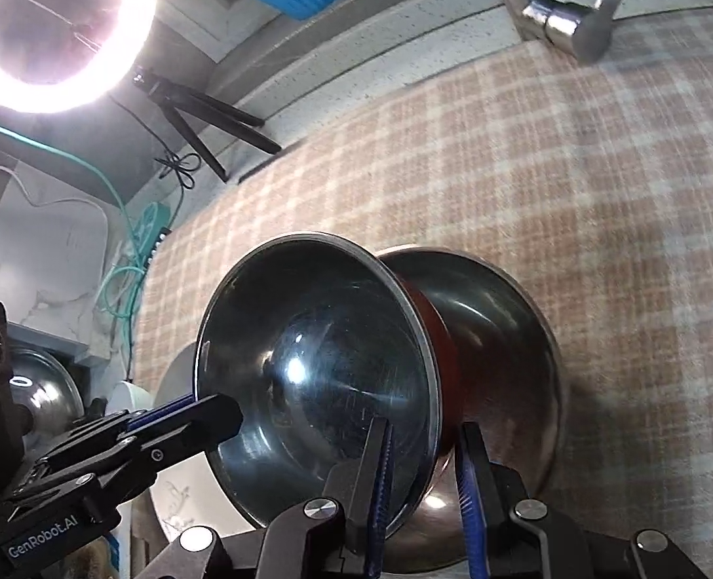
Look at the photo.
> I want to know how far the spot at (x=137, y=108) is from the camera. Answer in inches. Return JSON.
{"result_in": 20.5}
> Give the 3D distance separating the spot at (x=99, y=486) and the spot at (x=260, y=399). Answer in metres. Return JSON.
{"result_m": 0.081}
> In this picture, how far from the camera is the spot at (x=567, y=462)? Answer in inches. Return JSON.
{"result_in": 6.7}
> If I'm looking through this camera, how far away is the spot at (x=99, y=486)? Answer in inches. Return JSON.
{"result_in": 4.1}
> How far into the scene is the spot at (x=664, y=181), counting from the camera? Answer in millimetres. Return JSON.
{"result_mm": 180}
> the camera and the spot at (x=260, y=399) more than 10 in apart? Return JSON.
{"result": false}
